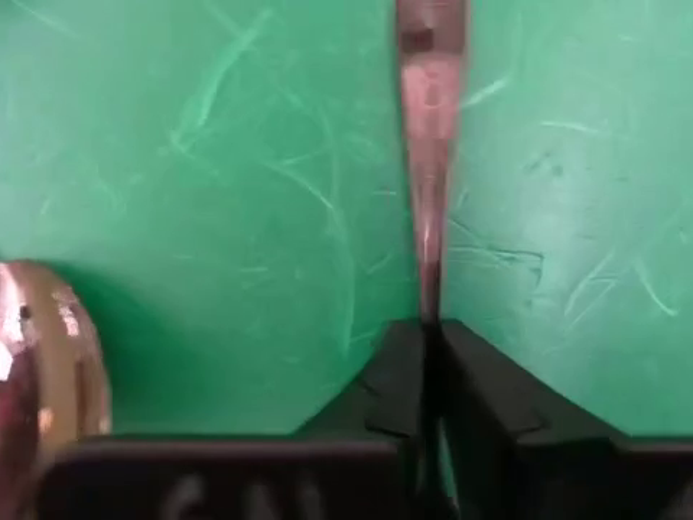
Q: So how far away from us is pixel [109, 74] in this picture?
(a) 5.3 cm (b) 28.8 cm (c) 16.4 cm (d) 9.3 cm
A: d
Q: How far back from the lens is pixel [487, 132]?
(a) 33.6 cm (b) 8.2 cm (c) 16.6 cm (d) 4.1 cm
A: b
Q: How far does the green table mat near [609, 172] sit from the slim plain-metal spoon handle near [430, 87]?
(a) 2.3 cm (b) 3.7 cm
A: b
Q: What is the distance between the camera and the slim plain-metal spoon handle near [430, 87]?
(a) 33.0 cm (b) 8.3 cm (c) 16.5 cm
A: b
